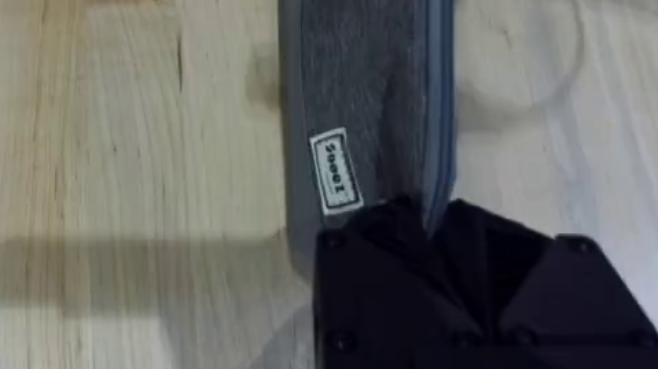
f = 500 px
[request] Please estimate how far the small white label seen at [335, 170] lies from pixel [618, 368]. [centimeters] A rough figure will do. Answer in JSON.
[reply] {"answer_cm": 15}
[request] What's the range from the camera to pixel [644, 254]? [centimeters] A rough figure will do. Answer in JSON.
[reply] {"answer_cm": 33}
[request] How far does the small white label seen at [335, 170] lie from the point of view of this shot? [centimeters] A rough figure will do. Answer in JSON.
[reply] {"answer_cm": 23}
[request] How far from pixel [644, 254] is pixel [55, 318]? [centimeters] A rough figure will do. Answer in JSON.
[reply] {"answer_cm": 34}
[request] Distance to pixel [245, 113] exceeds distance to pixel [83, 351] by how much? [centimeters] A rough figure will do. Answer in JSON.
[reply] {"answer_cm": 5}
[request] Say the depth of pixel [48, 268]. [centimeters] A rough figure will do. Answer in JSON.
[reply] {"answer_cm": 22}
[request] Pixel [499, 78] — depth? [centimeters] A rough figure will do. Answer in JSON.
[reply] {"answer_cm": 32}
[request] In this picture, how far from the camera is pixel [618, 368]? [centimeters] A rough figure will do. Answer in JSON.
[reply] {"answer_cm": 9}
